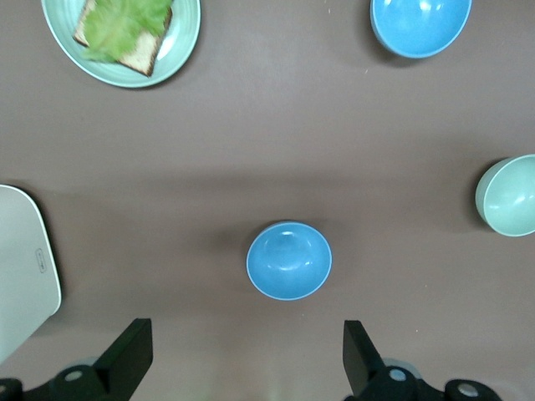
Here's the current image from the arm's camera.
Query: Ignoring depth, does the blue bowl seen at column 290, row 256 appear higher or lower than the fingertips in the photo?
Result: higher
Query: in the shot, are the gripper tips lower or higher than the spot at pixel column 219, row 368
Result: higher
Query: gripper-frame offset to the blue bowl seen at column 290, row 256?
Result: 4.4 centimeters to the right, 6.2 centimeters down, 38.4 centimeters forward
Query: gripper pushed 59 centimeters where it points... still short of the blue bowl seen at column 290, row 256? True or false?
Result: false
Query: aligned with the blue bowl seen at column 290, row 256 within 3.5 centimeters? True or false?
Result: false
